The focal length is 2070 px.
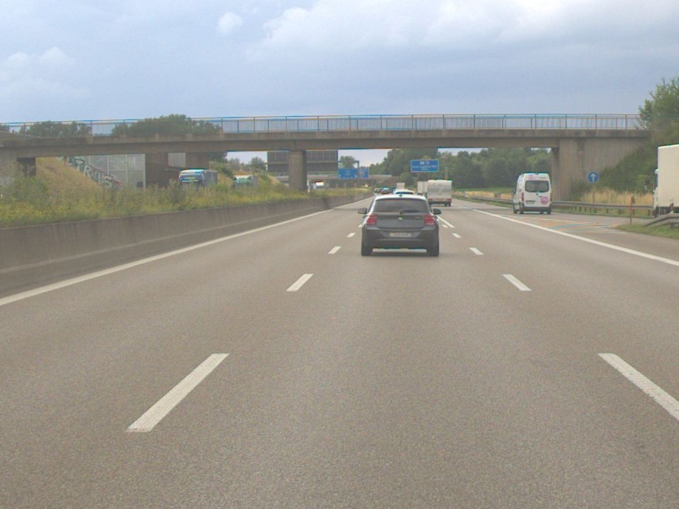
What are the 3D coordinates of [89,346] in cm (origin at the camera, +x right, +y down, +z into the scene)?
(-242, 88, 2018)

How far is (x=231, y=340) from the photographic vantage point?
21.2 meters

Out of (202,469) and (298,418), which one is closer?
(202,469)

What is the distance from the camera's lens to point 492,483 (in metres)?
10.8

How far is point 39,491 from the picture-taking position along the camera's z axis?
1061cm

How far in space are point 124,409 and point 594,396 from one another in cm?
350

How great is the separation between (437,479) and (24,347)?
10137mm

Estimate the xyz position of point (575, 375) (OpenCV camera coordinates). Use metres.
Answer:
(1.97, 1.00, 17.25)

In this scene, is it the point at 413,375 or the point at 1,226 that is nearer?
the point at 413,375

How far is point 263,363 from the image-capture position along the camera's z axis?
18.4 m

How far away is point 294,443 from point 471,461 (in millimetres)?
1421

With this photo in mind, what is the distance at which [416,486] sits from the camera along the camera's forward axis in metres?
10.7

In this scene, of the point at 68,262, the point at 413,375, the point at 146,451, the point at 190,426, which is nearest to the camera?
the point at 146,451

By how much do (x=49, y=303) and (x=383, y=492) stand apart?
17801mm

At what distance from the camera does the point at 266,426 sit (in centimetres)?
1355

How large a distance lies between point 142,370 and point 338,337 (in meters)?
4.05

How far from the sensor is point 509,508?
393 inches

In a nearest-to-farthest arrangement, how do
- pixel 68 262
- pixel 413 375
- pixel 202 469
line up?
pixel 202 469 → pixel 413 375 → pixel 68 262

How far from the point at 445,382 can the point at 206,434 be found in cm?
376

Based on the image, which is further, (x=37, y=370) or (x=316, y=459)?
(x=37, y=370)

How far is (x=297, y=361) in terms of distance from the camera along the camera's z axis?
18635 mm

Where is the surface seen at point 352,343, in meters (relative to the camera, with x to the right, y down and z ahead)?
(0.13, 0.87, 20.51)

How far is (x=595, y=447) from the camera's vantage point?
40.4 ft
